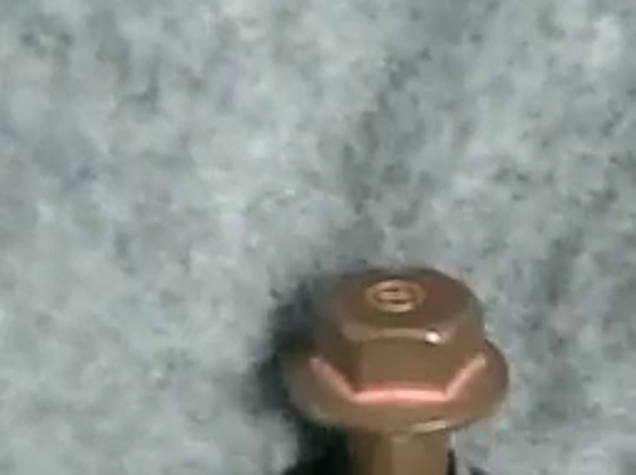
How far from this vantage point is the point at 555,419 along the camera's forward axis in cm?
10.9

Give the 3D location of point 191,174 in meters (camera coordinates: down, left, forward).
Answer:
(-0.005, 0.011, 0.096)

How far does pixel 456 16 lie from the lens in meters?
0.093

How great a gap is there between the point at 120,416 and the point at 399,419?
27mm

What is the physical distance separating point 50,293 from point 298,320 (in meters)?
0.022

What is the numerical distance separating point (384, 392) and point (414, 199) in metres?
0.017

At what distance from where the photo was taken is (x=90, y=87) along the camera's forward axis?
0.304 ft

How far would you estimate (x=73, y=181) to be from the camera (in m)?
0.095

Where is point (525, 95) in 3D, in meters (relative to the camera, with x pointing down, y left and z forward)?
(-0.012, -0.018, 0.096)

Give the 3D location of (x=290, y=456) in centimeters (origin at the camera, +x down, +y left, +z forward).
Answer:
(2.1, 0.3, 10.9)

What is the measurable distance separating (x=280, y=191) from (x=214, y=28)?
15 millimetres

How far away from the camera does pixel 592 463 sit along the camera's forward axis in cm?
11.1

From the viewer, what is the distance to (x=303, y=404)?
10.3cm

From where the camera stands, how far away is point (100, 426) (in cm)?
10.5

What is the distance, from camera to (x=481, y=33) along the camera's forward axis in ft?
0.306

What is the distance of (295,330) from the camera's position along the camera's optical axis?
0.105m

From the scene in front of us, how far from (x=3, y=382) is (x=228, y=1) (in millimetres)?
40
